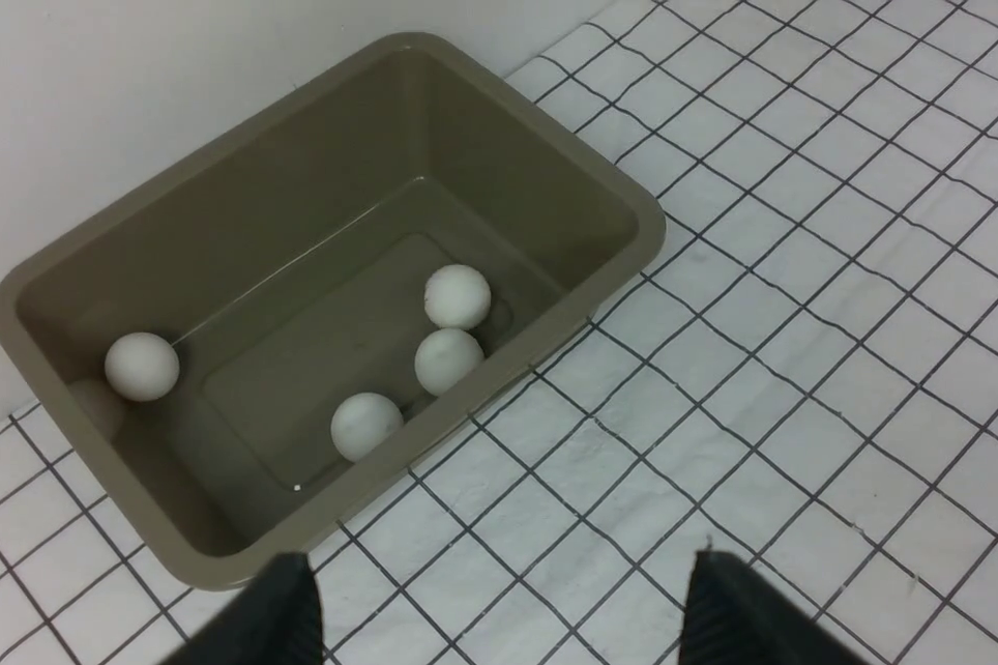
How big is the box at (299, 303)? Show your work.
Physical span ~ 30.8 cm
Edge pixels: (87, 465), (547, 116)
Span in the image = sqrt((547 - 87)**2 + (465 - 116)**2) = 577 px
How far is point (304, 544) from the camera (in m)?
0.413
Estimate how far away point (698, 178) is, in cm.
62.1
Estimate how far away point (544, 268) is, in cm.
58.8
